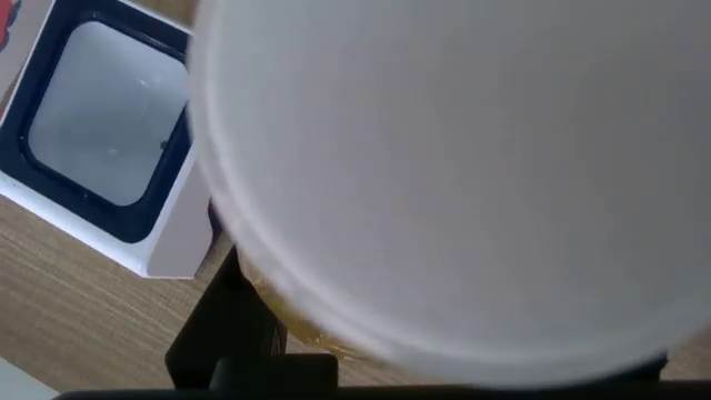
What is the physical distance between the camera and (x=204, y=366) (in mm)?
68

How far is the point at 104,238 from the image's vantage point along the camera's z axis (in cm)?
13.9

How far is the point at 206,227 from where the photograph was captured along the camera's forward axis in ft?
0.554

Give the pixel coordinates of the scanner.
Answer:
(100, 122)

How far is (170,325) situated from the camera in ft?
0.558
